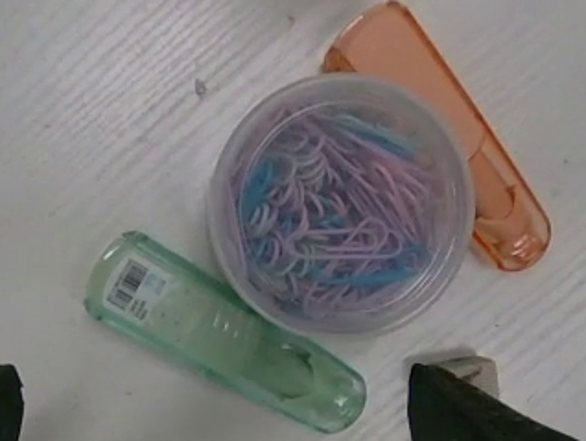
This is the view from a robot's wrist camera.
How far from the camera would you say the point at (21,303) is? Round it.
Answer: 20 cm.
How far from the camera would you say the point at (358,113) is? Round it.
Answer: 17 cm.
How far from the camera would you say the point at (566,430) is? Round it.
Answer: 22 cm.
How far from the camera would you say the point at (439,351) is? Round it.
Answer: 22 cm.
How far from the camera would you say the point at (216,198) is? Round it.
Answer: 17 cm.
